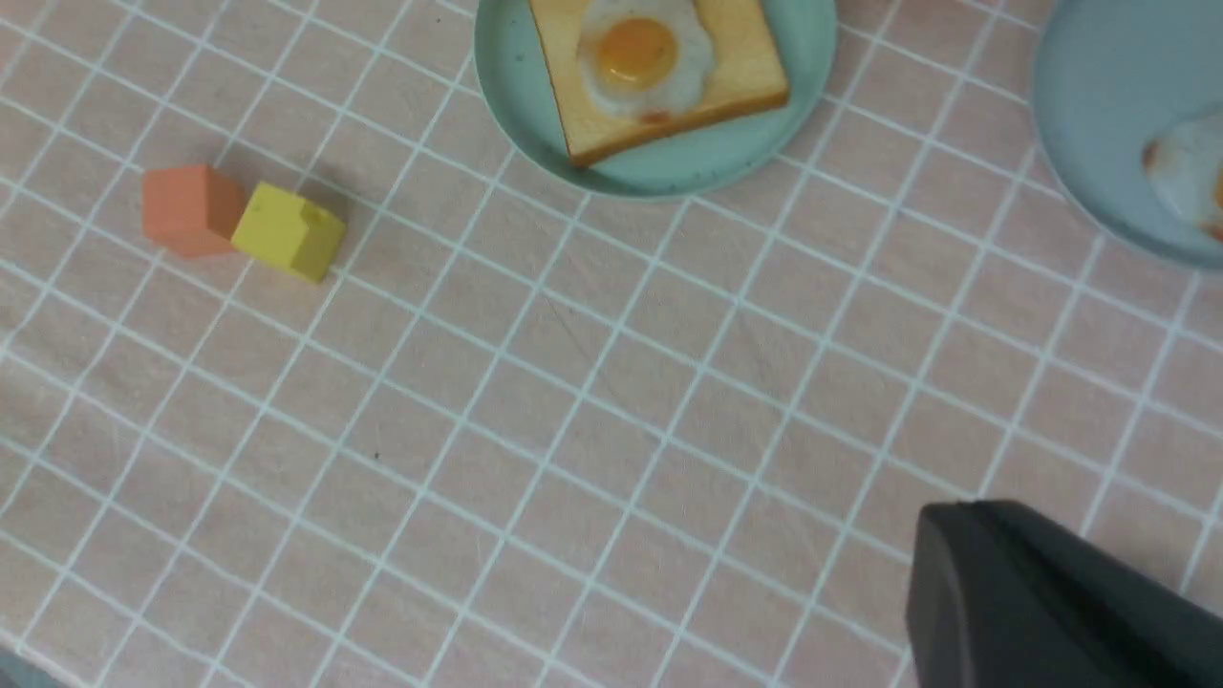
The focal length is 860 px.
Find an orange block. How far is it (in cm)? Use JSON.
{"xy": [193, 197], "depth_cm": 44.1}
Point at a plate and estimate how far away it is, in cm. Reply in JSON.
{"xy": [690, 163], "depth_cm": 45.6}
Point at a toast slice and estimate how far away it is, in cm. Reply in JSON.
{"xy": [745, 84], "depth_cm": 43.8}
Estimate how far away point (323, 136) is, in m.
0.48
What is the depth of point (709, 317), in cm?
44.1
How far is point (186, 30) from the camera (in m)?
0.50
